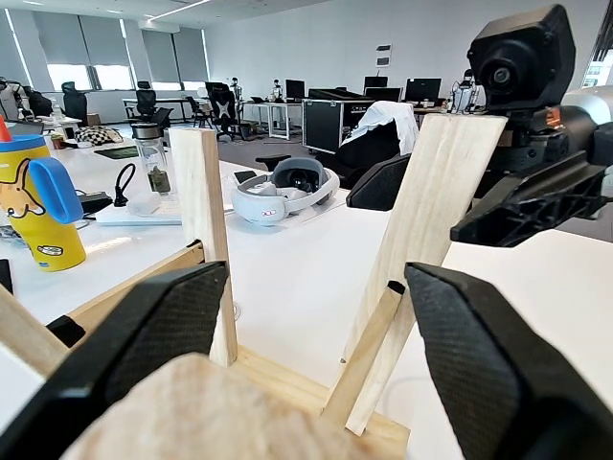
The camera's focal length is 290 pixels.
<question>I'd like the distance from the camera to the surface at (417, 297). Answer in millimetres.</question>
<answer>91</answer>
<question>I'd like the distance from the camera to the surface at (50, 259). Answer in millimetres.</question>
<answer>478</answer>
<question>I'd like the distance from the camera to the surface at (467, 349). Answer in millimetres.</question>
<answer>63</answer>
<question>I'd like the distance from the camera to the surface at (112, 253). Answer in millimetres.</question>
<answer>543</answer>
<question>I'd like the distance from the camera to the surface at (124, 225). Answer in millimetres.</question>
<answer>651</answer>
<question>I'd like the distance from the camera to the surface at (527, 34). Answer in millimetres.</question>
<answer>135</answer>
